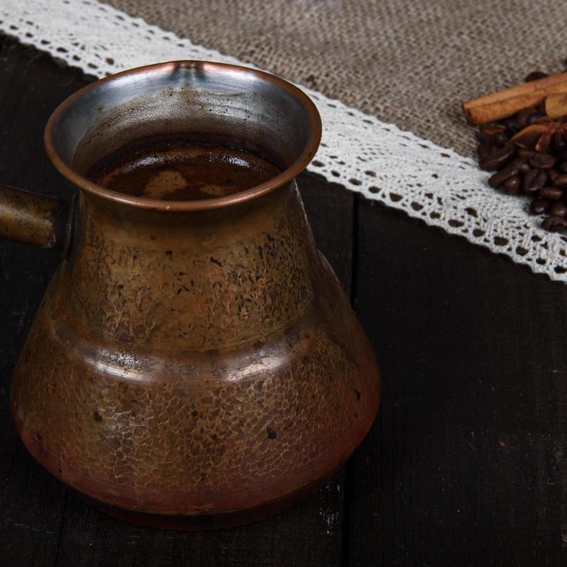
(1) I want to know how far the black coffee at (181, 170) is from the camera.
Solution: Somewhere near 0.398 meters.
(2) wondering how long the black coffee at (181, 170) is
Solution: I'd put the black coffee at (181, 170) at 0.051 meters.
(3) Judging from the image, how far is the black coffee at (181, 170) from the pot rim at (190, 203)?
Solution: My estimate is 0.054 meters.
(4) How long would the pot rim at (190, 203) be if I held it up to a ruler?
Solution: close to 0.065 meters
